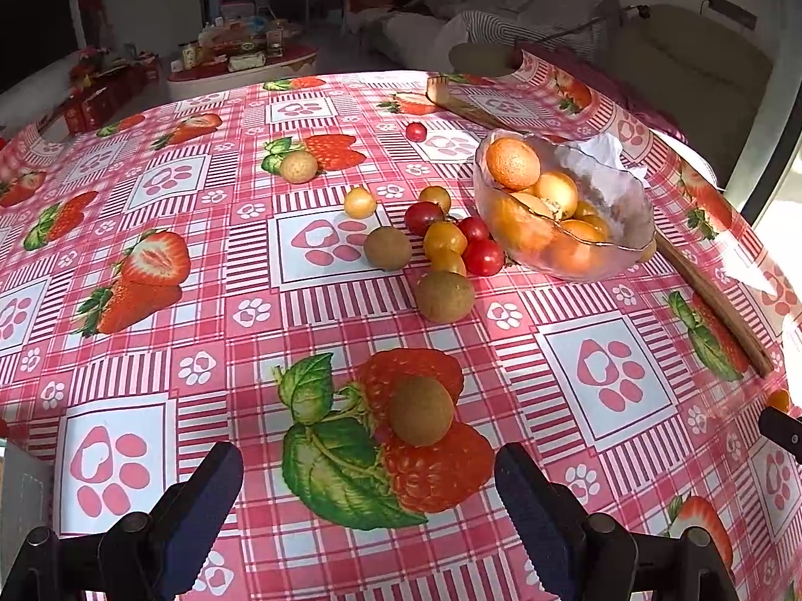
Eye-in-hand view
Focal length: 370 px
The estimated width of the tan round fruit at <423, 408> is 2.4 cm.
To grasp the brown fruit at <442, 294>, the gripper must open about 2.8 cm.
Comparing the tan round fruit at <423, 408> with the dark red tomato at <483, 258>, the object at greater depth is the dark red tomato.
